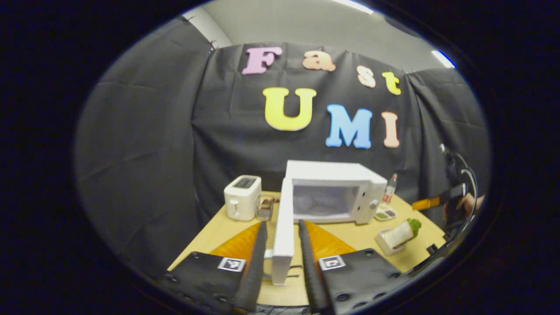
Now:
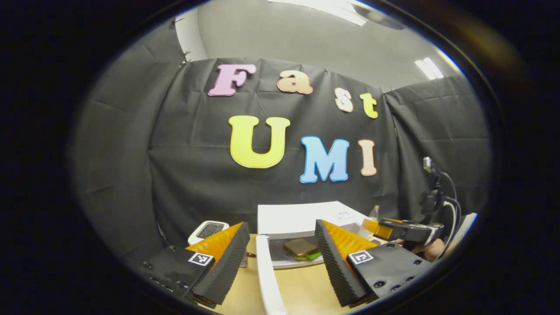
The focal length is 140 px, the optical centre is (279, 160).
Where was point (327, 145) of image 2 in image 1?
[351, 113]
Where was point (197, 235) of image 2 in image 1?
[232, 185]
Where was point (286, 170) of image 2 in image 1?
[314, 134]
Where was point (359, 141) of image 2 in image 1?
[382, 113]
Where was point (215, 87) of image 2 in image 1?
[248, 66]
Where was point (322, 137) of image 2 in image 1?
[346, 106]
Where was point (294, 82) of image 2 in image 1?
[318, 61]
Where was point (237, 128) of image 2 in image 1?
[270, 98]
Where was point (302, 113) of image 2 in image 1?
[327, 86]
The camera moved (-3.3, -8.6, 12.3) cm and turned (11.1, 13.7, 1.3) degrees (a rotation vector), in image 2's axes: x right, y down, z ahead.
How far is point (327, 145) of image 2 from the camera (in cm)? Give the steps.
Match in image 1: (351, 113)
Lens distortion: too large to triangulate
Estimated depth ≈ 87.2 cm
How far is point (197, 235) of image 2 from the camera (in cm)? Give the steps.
Match in image 1: (232, 185)
Lens distortion: too large to triangulate
Estimated depth ≈ 39.8 cm
